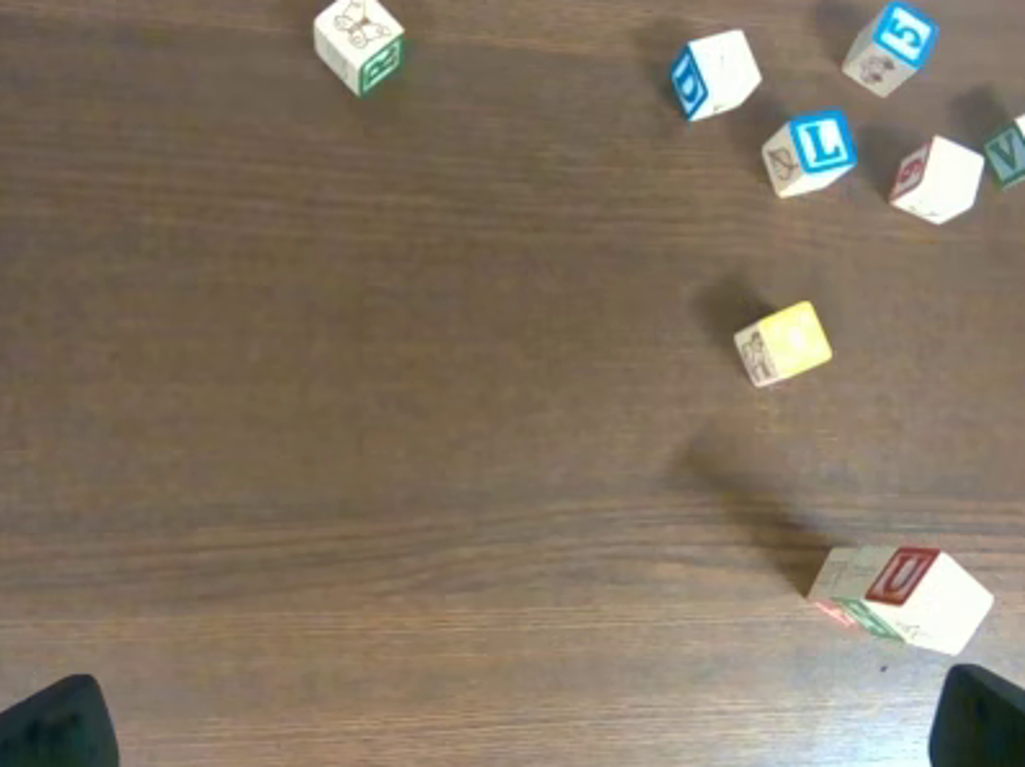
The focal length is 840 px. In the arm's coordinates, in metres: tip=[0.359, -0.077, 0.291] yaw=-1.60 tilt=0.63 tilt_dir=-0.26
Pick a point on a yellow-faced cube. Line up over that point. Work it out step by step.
Yellow-faced cube: pixel (781, 343)
Where the gripper would land: (417, 590)
Offset right in the image ≈ 0.171 m
Offset up in the image ≈ 0.119 m
Image right, in the arm's axes = (cos(yaw), sin(yaw)) = (cos(-1.60), sin(-1.60)) = (-0.029, -1.000)
Image up, in the arm's axes = (-sin(yaw), cos(yaw)) = (1.000, -0.029)
Move = offset right × image right + offset up × image up = 0.171 × (-0.029, -1.000) + 0.119 × (1.000, -0.029) = (0.114, -0.174) m
Target = tip + move = (0.359, -0.077) + (0.114, -0.174) = (0.473, -0.251) m
Length of the move = √(0.114² + (-0.174)²) = 0.208 m
Lined up before moving (within 0.02 m)? 0.208 ≥ 0.02, so no
